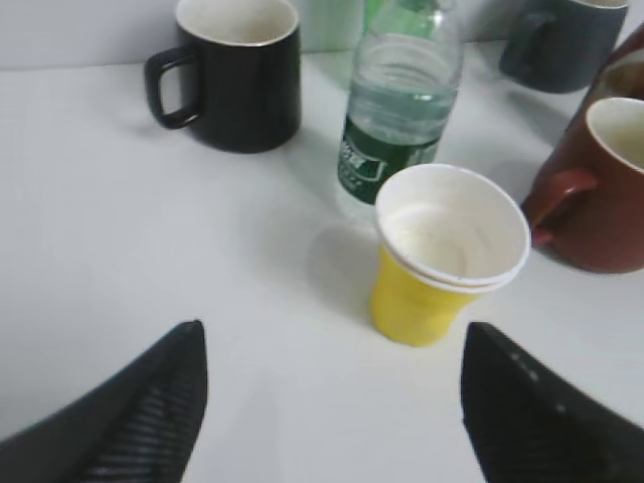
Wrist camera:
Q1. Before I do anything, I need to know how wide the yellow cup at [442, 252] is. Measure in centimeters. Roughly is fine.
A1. 6 centimeters.

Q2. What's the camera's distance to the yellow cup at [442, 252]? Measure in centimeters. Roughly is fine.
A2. 26 centimeters.

